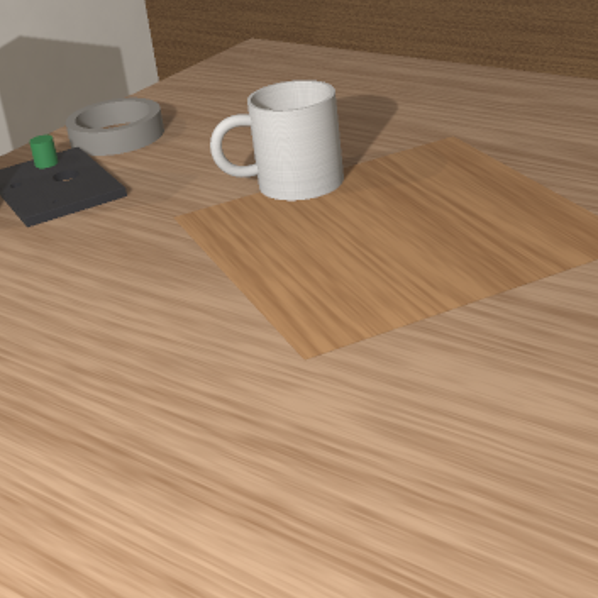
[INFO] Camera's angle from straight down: 61 deg
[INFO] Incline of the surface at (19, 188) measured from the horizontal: 1 deg
